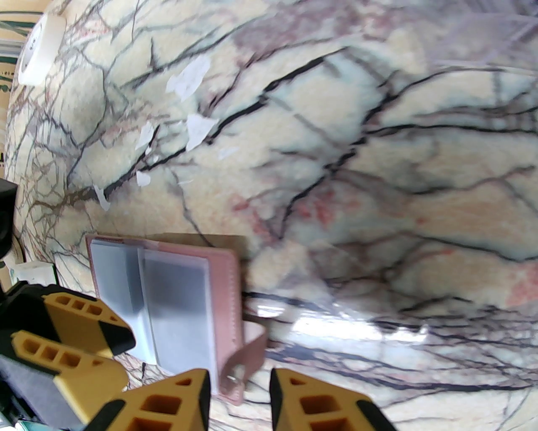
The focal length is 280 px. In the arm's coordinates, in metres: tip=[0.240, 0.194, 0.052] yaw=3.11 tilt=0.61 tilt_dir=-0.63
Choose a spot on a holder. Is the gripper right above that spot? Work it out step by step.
Holder: at (228, 294)
Going straight down, the gripper lands at: (300, 301)
Gap right in the image ≈ -0.036 m
Gap up in the image ≈ 0.000 m
Image right, in the arm's axes = (cos(yaw), sin(yaw)) = (cos(3.11), sin(3.11)) = (-1.000, 0.032)
Image up, in the arm's axes = (-sin(yaw), cos(yaw)) = (-0.032, -1.000)
Move = gap right * image right + gap up * image up = -0.036 * (-1.000, 0.032) + 0.000 * (-0.032, -1.000) = (0.036, -0.001) m
New position = tip + move = (0.240, 0.194) + (0.036, -0.001) = (0.276, 0.193) m
Distance to move = sqrt(0.036^2 + (-0.001)^2) = 0.036 m
Lined up (within 0.02 m)? 0.036 >= 0.02, so no
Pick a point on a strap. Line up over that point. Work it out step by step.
Strap: at (248, 361)
Going straight down, the gripper lands at: (300, 301)
Gap right in the image ≈ -0.024 m
Gap up in the image ≈ -0.040 m
Image right, in the arm's axes = (cos(yaw), sin(yaw)) = (cos(3.11), sin(3.11)) = (-1.000, 0.032)
Image up, in the arm's axes = (-sin(yaw), cos(yaw)) = (-0.032, -1.000)
Move = gap right * image right + gap up * image up = -0.024 * (-1.000, 0.032) + (-0.040) * (-0.032, -1.000) = (0.025, 0.039) m
New position = tip + move = (0.240, 0.194) + (0.025, 0.039) = (0.265, 0.233) m
Distance to move = sqrt(0.025^2 + 0.039^2) = 0.046 m
Lined up already (within 0.02 m)? 0.046 >= 0.02, so no
